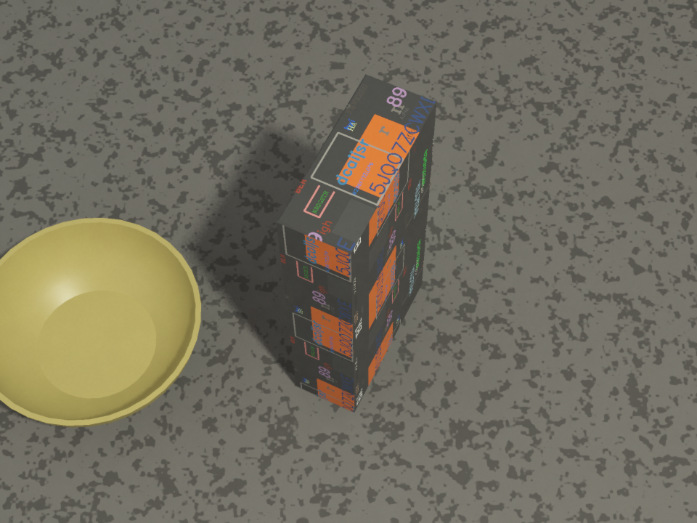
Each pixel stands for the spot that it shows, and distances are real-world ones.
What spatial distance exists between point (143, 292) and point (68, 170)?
4.08 inches

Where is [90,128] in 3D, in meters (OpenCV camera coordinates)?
(-0.161, -0.083, 0.798)

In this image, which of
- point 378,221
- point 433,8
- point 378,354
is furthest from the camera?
point 433,8

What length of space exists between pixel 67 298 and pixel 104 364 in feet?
0.158

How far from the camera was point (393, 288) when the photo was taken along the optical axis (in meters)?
0.666

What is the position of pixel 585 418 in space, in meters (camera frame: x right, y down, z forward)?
(0.130, 0.086, 0.701)

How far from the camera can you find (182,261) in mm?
709

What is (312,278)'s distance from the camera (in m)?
0.585

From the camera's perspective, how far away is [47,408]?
27.20 inches

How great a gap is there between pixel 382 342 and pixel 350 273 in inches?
5.64

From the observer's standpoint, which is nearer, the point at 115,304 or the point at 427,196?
the point at 427,196

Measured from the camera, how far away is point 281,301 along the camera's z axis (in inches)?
29.04

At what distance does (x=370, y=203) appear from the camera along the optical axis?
55.8cm

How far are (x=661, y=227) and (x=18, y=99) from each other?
0.405 meters

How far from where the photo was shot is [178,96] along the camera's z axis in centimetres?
80.9

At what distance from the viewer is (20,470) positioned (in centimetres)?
69.0

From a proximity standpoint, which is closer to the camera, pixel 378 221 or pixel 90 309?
pixel 378 221
